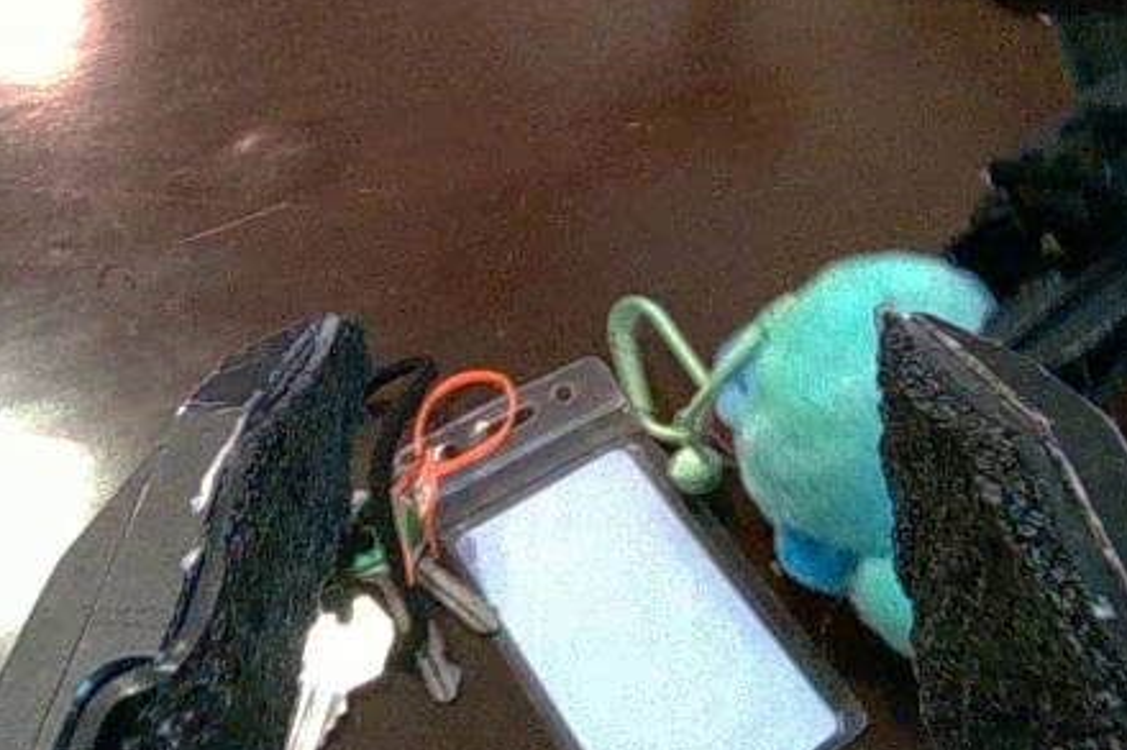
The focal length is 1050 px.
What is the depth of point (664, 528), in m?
0.240
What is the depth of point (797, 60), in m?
0.379
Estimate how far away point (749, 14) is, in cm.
40.0
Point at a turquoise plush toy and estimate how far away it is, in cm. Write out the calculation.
Location: (797, 408)
Edge pixels: (796, 580), (874, 254)
Size in the image = √((874 - 796)² + (580 - 254)²) = 335 px
Actual size ≈ 7.6 cm
Depth = focal length × actual size / size in the image = 1050 × 7.6 / 335 = 23.8 cm
